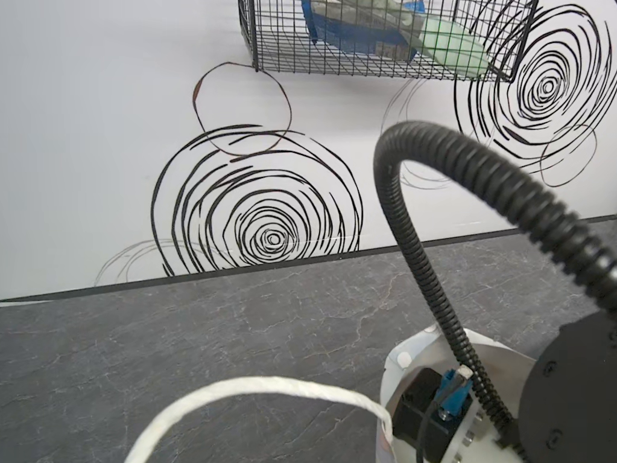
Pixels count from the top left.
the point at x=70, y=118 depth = 55.7 cm
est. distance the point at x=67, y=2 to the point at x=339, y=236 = 42.2 cm
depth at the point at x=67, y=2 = 49.9 cm
